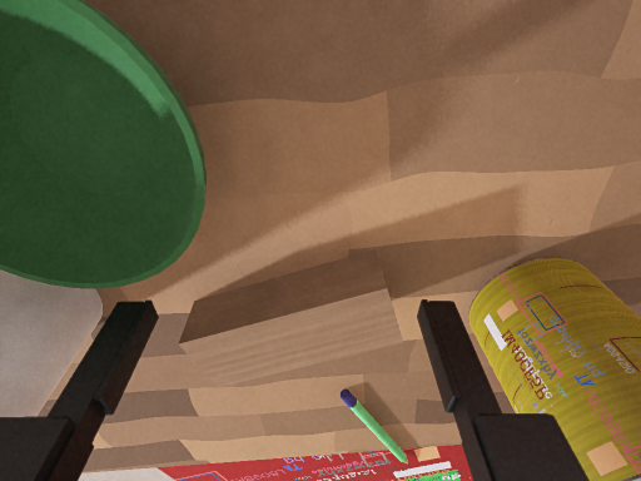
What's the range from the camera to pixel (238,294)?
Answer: It's roughly 193 mm from the lens.
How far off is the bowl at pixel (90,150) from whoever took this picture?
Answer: The camera is 145 mm from the bowl at pixel (90,150).
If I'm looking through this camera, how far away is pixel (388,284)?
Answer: Roughly 202 mm.
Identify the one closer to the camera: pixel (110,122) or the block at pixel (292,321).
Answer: That would be pixel (110,122).
